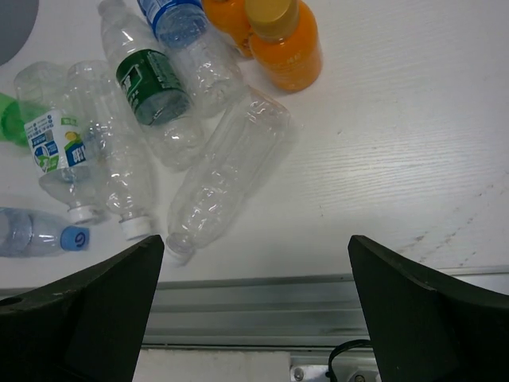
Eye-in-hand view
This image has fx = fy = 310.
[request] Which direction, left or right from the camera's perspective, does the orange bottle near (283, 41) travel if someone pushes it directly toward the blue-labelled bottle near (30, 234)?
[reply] Left.
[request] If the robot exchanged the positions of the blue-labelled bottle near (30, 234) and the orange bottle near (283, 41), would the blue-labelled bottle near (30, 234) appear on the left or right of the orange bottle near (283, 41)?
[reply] Right.
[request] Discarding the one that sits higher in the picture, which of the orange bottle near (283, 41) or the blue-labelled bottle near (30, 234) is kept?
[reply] The blue-labelled bottle.
